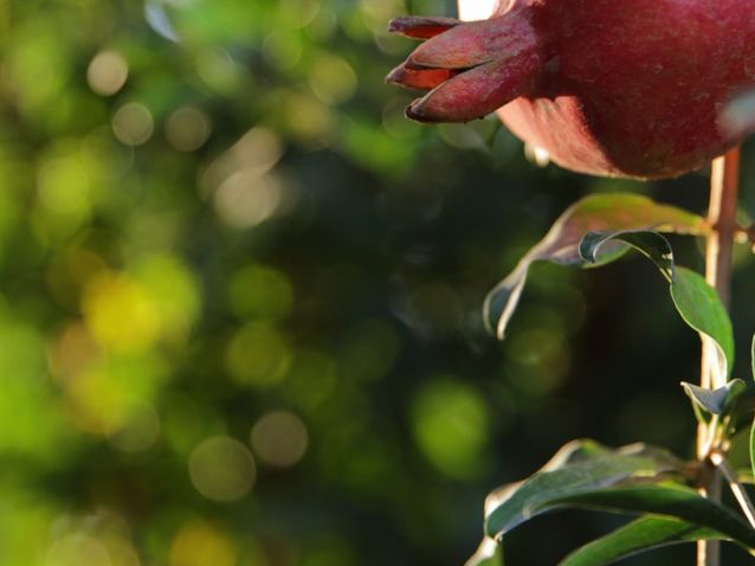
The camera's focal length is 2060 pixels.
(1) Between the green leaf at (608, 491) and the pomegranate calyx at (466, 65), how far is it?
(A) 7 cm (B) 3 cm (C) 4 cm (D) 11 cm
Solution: D
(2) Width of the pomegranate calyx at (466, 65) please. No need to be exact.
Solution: 2 cm
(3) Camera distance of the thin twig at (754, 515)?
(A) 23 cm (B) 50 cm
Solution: B
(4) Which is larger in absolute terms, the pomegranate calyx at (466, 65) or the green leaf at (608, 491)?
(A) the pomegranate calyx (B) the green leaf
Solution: B
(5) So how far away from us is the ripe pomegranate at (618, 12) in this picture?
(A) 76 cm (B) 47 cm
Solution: B
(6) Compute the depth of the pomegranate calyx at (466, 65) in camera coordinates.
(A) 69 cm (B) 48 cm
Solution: B
